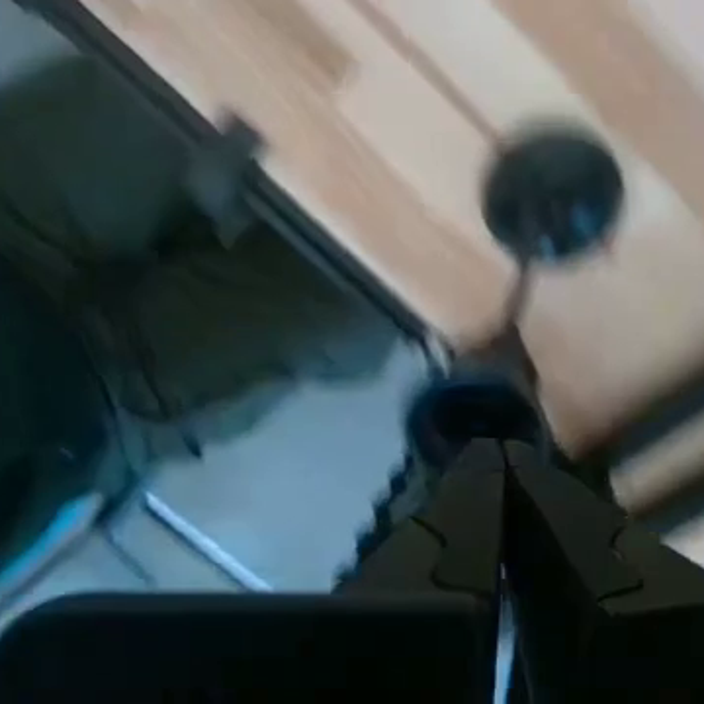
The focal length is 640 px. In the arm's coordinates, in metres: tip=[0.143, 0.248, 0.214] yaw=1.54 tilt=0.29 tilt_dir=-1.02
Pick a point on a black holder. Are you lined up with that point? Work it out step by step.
Black holder: pixel (542, 200)
Spot straight below the gripper: (580, 170)
Gap right in the picture ≈ -0.016 m
Gap up in the picture ≈ -0.013 m
Picture right, in the arm's axes = (cos(yaw), sin(yaw)) = (cos(1.54), sin(1.54)) = (0.031, 1.000)
Picture up, in the arm's axes = (-sin(yaw), cos(yaw)) = (-1.000, 0.031)
Move = gap right × picture right + gap up × picture up = -0.016 × (0.031, 1.000) + (-0.013) × (-1.000, 0.031) = (0.013, -0.016) m
Goal = tip + move = (0.143, 0.248) + (0.013, -0.016) = (0.156, 0.232) m
Length of the move = √(0.013² + (-0.016)²) = 0.021 m
Lined up (within 0.02 m)? 0.021 ≥ 0.02, so no
